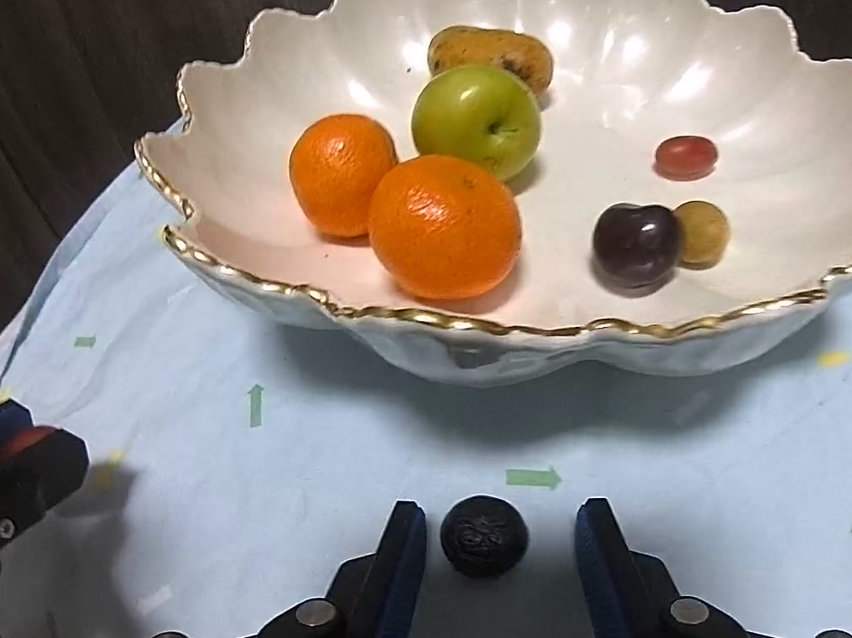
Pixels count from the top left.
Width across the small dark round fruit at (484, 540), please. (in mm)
Roughly 21 millimetres.
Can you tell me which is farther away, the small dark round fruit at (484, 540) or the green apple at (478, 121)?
It would be the green apple.
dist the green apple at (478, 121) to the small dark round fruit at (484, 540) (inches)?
Just about 5.2 inches.
